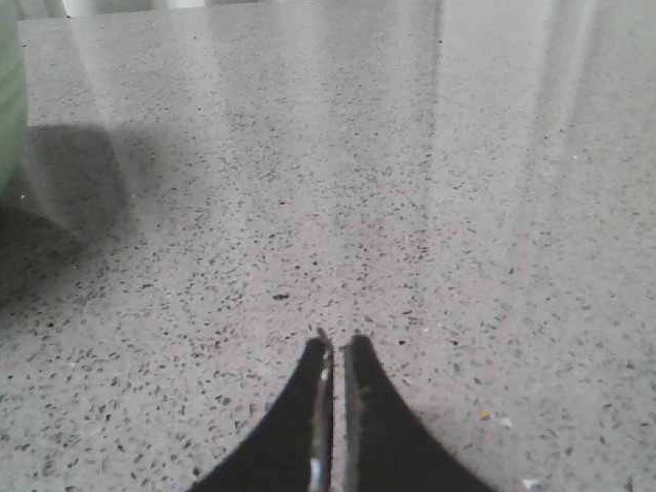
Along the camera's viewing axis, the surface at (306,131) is 30.6cm out.
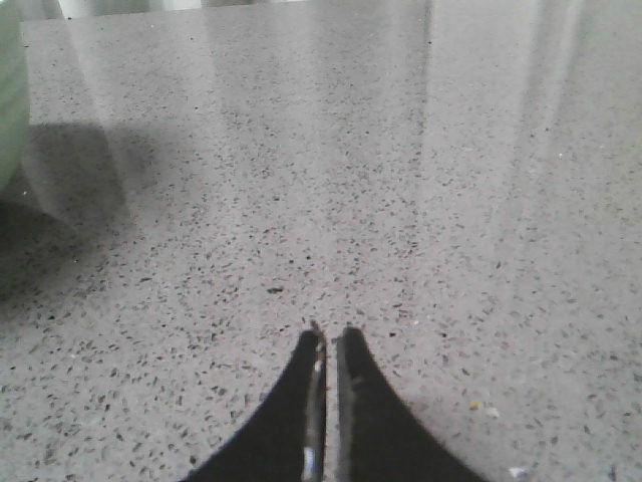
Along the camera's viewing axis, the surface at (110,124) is 33.0cm out.
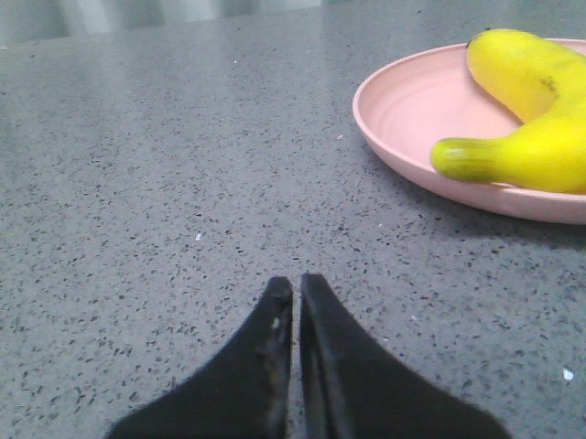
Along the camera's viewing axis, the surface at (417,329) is 16.2cm out.
